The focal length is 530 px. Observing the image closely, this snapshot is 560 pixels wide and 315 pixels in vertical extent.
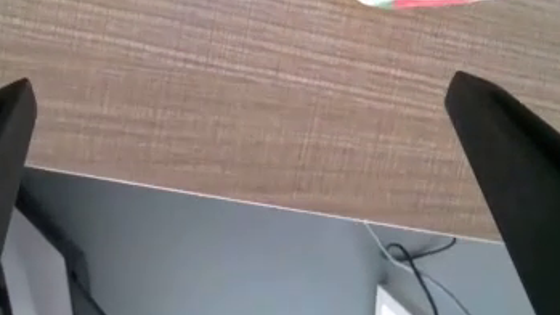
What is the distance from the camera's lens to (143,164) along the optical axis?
24.0cm

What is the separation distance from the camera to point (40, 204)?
856 millimetres

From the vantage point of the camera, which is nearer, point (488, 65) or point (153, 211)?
point (488, 65)

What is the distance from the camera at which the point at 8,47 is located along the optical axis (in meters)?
0.219

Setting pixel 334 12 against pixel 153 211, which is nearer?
pixel 334 12

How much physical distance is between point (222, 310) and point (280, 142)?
0.772 meters

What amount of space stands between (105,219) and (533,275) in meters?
0.864

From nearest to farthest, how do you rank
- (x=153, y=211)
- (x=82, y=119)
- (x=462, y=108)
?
(x=462, y=108)
(x=82, y=119)
(x=153, y=211)

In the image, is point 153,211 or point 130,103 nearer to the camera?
point 130,103

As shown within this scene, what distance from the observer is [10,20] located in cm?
21.8

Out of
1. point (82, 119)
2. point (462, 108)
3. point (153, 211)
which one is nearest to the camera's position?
point (462, 108)

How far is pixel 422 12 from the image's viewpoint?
0.888ft

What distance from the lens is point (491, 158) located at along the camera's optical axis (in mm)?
115

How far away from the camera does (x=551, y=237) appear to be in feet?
0.324

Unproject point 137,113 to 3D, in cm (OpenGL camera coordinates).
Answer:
(-6.7, 2.1, -23.7)

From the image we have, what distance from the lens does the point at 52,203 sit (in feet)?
2.812

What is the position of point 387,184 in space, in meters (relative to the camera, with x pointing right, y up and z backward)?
(0.052, -0.012, -0.274)

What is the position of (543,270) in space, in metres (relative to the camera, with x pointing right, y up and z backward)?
(0.045, -0.019, -0.101)

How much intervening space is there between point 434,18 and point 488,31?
0.098 ft

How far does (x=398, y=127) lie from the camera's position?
27.3 centimetres

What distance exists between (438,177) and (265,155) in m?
0.091

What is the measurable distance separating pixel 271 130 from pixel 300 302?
31.65 inches

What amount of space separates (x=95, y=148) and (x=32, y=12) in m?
0.069
